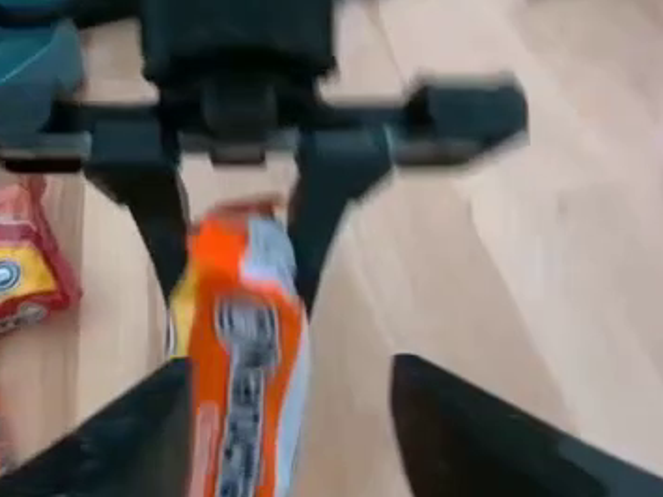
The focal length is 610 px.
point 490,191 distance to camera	376 mm.
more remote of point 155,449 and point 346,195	Point 346,195.
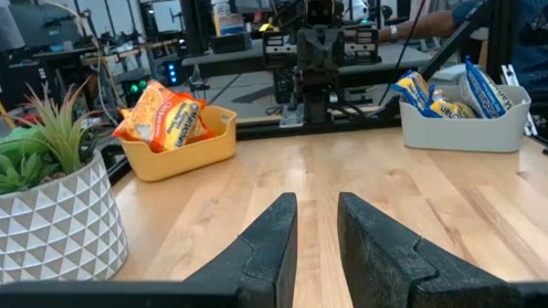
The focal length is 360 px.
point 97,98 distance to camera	4403 mm.
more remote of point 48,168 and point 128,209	Point 128,209.
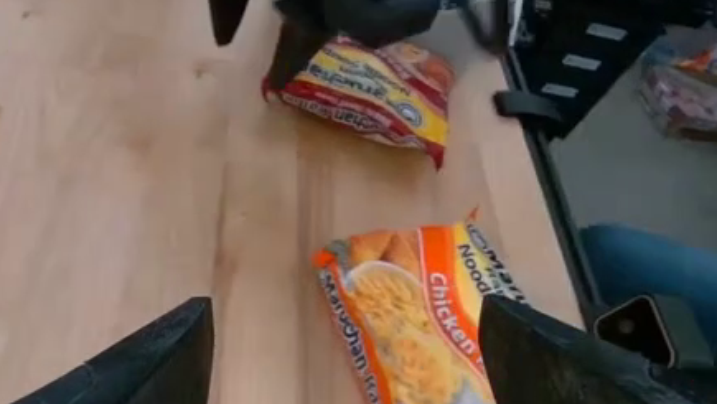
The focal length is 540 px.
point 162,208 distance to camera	302 mm.
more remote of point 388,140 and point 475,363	Point 388,140.
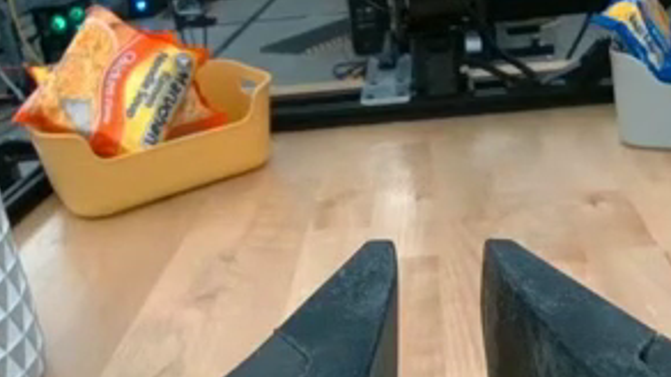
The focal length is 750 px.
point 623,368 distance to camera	67 mm.
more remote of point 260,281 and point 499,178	Point 499,178.
